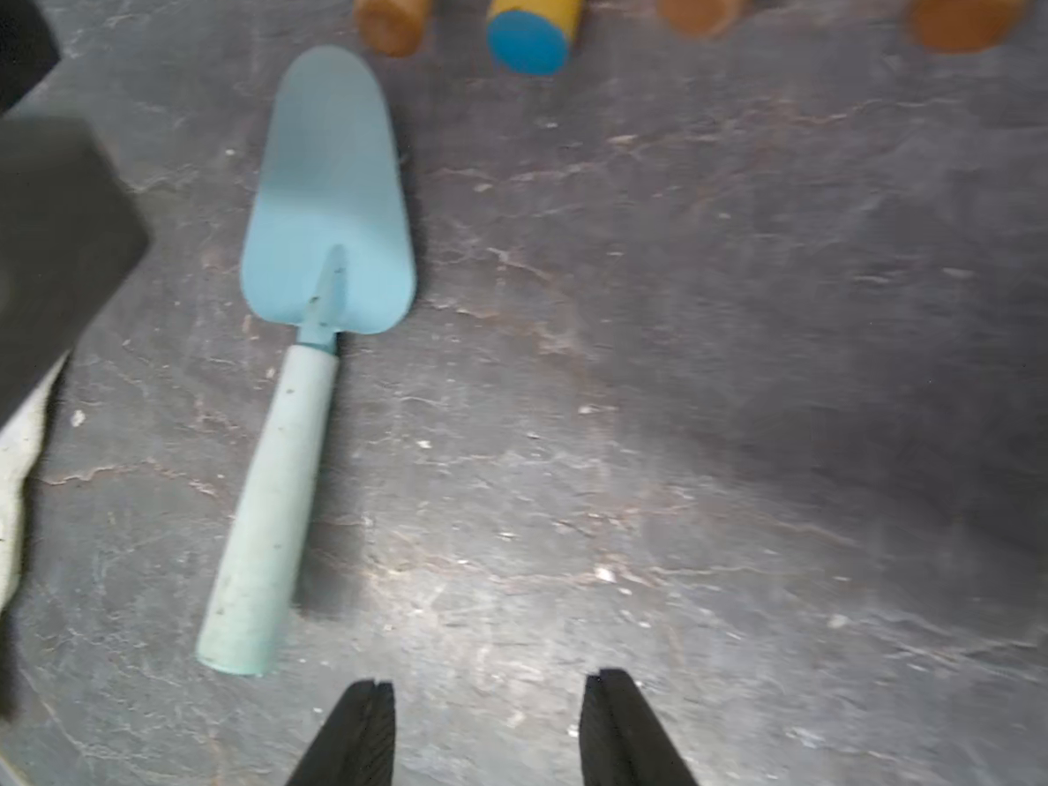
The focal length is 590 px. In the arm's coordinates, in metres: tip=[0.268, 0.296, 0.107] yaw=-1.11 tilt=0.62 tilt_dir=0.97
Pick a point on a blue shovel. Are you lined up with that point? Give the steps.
Blue shovel: at (326, 252)
Spot straight below the gripper: (593, 584)
Offset right in the image ≈ -0.094 m
Offset up in the image ≈ 0.105 m
Image right, in the arm's axes = (cos(yaw), sin(yaw)) = (cos(-1.11), sin(-1.11)) = (0.445, -0.896)
Image up, in the arm's axes = (-sin(yaw), cos(yaw)) = (0.896, 0.445)
Move = offset right × image right + offset up × image up = -0.094 × (0.445, -0.896) + 0.105 × (0.896, 0.445) = (0.052, 0.131) m
Goal = tip + move = (0.268, 0.296) + (0.052, 0.131) = (0.320, 0.427) m
Length of the move = √(0.052² + 0.131²) = 0.141 m
Lined up (within 0.02 m)? 0.141 ≥ 0.02, so no
